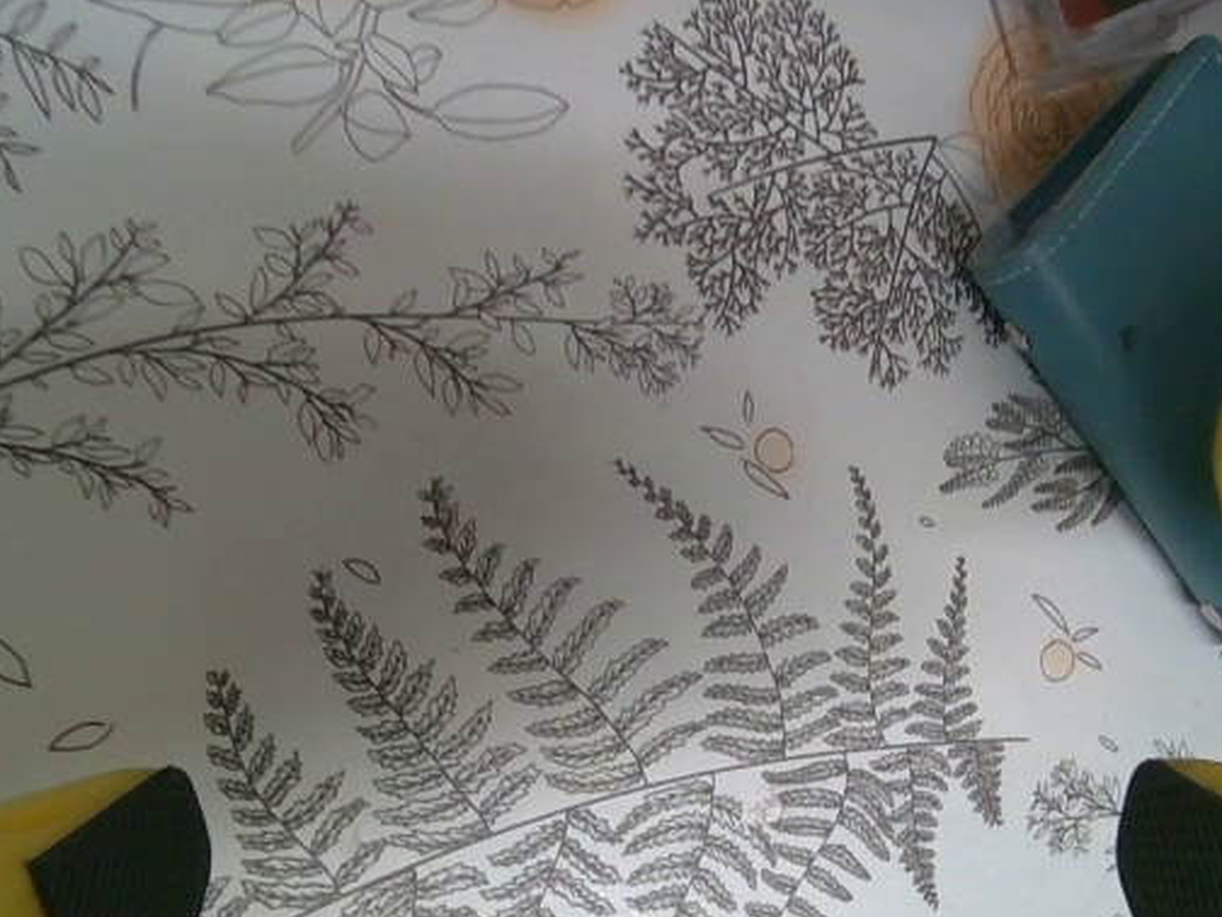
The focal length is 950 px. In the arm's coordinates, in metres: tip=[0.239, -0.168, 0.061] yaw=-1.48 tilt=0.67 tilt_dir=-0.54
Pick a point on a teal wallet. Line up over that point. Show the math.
Teal wallet: at (1169, 272)
Where the gripper would land: (517, 722)
Error right in the image ≈ 0.112 m
Error up in the image ≈ 0.070 m
Image right, in the arm's axes = (cos(yaw), sin(yaw)) = (cos(-1.48), sin(-1.48)) = (0.091, -0.996)
Image up, in the arm's axes = (-sin(yaw), cos(yaw)) = (0.996, 0.091)
Move = error right · image right + error up · image up = 0.112 · (0.091, -0.996) + 0.070 · (0.996, 0.091) = (0.080, -0.105) m
New position = tip + move = (0.239, -0.168) + (0.080, -0.105) = (0.319, -0.273) m
Length of the move = √(0.080² + (-0.105)²) = 0.132 m
Lined up before moving (within 0.02 m)? 0.132 ≥ 0.02, so no
